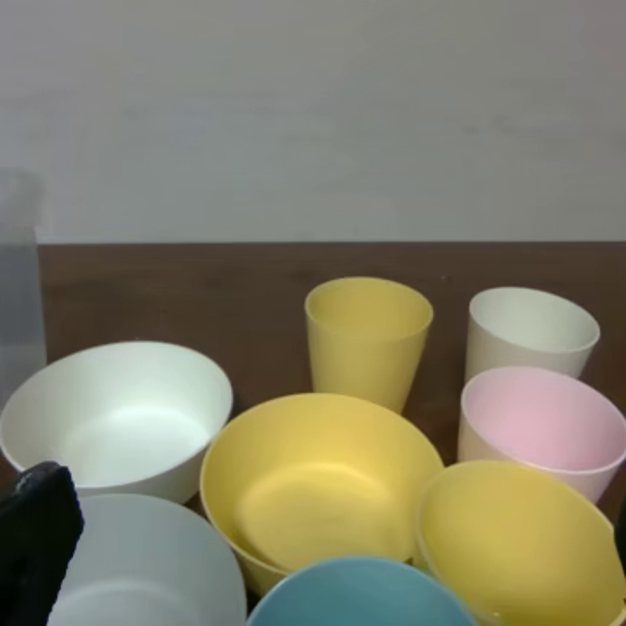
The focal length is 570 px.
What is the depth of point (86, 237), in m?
0.590
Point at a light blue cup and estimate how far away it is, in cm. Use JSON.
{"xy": [353, 590], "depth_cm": 19.4}
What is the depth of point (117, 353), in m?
0.347
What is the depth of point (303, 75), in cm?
54.9
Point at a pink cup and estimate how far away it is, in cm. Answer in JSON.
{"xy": [543, 423], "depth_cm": 30.7}
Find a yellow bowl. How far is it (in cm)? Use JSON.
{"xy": [319, 468], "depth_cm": 33.3}
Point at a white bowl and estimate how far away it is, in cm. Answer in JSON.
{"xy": [122, 409], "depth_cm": 35.6}
